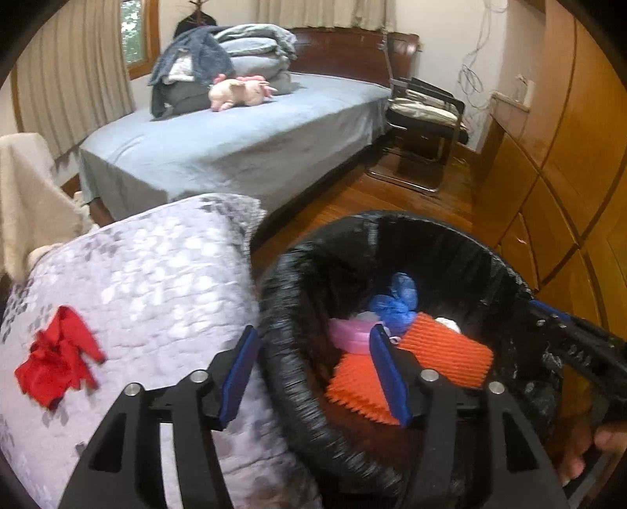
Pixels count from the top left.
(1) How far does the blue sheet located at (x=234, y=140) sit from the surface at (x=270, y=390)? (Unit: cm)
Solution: 66.7
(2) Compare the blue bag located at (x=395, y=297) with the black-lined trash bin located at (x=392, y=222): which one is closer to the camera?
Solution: black-lined trash bin
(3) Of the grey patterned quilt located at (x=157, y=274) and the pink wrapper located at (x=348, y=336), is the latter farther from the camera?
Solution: yes
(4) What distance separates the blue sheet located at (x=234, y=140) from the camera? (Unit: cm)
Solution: 60.5
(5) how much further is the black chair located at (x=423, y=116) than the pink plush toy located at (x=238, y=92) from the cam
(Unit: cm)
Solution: 13.5
